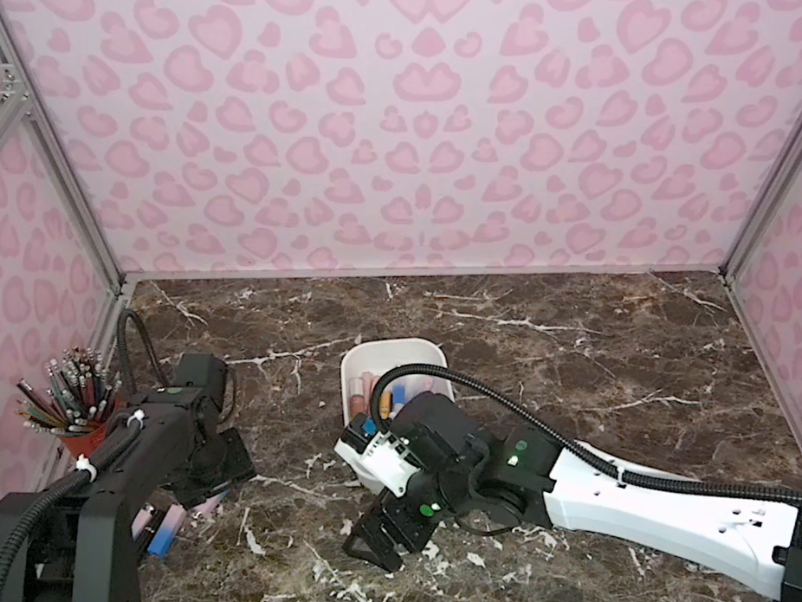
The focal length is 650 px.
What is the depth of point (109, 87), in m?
0.987
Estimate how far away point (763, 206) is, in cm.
113.8
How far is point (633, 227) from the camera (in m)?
1.208
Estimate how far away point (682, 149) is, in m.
1.079
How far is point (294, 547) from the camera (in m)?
0.905
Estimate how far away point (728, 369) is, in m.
1.094
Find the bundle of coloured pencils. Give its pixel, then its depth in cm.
(76, 381), 86.9 cm
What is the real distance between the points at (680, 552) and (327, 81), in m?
0.802
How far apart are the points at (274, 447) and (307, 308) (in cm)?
28.7
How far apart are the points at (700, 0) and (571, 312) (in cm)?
52.2
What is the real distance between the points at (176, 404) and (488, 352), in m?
0.605
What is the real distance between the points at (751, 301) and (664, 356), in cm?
27.2
